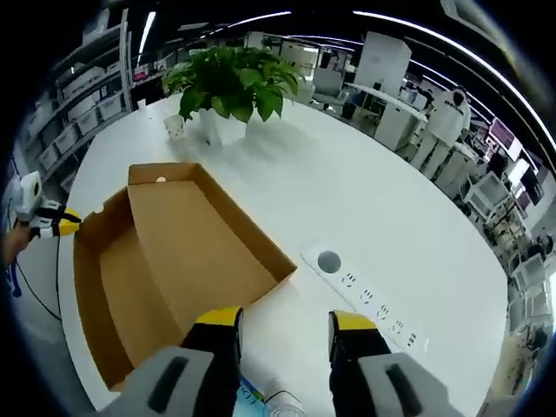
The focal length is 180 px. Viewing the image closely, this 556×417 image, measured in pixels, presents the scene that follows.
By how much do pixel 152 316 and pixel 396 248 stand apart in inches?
18.18

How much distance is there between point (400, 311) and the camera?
24.9 centimetres

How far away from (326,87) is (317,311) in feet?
11.579

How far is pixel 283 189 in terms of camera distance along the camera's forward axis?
0.390m

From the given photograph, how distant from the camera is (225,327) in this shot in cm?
7.7

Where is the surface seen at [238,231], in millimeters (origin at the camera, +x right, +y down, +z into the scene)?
(-77, 11, 290)

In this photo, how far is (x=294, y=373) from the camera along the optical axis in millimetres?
187

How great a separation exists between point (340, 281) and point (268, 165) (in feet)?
1.042

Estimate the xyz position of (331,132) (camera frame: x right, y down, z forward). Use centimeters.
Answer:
(17.4, -35.4, 62.2)

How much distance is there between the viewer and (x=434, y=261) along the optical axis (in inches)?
12.54

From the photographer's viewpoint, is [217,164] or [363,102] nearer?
[217,164]

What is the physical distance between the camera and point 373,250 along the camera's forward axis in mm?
320

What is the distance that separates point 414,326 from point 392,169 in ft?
1.595

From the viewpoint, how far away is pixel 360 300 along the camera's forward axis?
0.853 ft

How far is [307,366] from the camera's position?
0.194 meters

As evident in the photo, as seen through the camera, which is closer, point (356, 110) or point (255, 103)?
point (255, 103)

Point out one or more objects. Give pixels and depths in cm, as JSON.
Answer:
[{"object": "box", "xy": [174, 261], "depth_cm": 19.1}, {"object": "white power strip", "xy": [366, 295], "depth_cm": 26.5}]

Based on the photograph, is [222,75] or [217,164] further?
[217,164]
